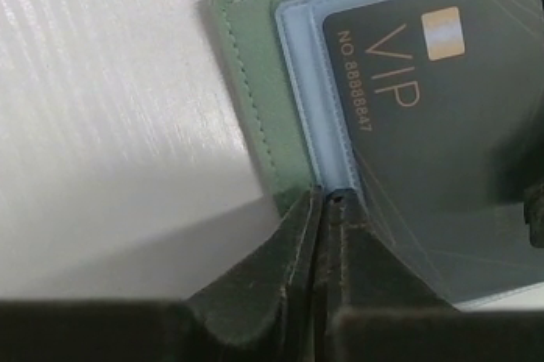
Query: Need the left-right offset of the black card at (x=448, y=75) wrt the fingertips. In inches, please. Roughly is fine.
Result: Approximately 1 inch to the right.
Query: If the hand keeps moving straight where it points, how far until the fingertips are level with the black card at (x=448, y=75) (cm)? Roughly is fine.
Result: Around 2 centimetres to go.
